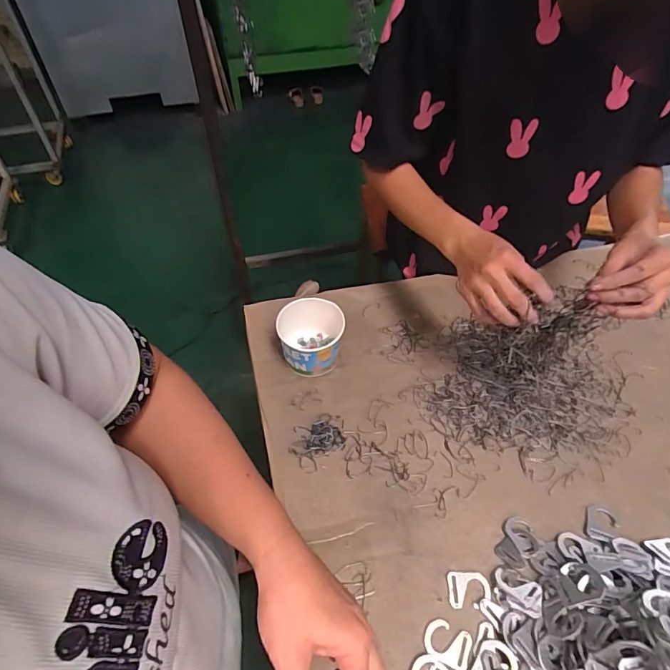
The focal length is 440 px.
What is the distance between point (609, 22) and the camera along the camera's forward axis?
490mm

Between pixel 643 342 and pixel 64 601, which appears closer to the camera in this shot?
pixel 64 601

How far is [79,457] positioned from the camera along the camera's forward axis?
235 mm

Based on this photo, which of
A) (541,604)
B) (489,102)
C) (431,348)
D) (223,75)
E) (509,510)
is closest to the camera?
(541,604)

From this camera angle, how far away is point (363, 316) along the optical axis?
70.7 centimetres

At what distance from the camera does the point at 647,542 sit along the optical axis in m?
0.481

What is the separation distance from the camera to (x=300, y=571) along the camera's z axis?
0.287 meters

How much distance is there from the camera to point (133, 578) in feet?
0.807

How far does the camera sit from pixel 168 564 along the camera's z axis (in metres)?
0.271

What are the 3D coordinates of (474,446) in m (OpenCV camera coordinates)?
(0.181, 0.144, 0.558)

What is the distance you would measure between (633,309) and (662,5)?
1.072 ft

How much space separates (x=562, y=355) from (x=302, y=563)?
523 millimetres

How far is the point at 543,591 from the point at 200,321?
5.233 ft

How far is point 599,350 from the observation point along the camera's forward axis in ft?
2.169

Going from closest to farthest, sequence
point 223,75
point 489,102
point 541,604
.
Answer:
point 541,604 < point 489,102 < point 223,75

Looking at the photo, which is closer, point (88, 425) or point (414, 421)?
point (88, 425)

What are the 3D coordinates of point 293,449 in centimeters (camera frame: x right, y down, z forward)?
(-5.3, 14.6, 55.2)

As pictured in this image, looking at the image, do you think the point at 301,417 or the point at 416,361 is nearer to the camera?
the point at 301,417

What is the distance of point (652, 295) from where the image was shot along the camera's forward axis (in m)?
0.444

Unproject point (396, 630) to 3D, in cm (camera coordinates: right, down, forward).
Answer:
(6.2, 29.5, 42.7)

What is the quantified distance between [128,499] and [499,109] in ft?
1.992

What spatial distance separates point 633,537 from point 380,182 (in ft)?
1.767

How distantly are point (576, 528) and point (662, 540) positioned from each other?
0.092 m
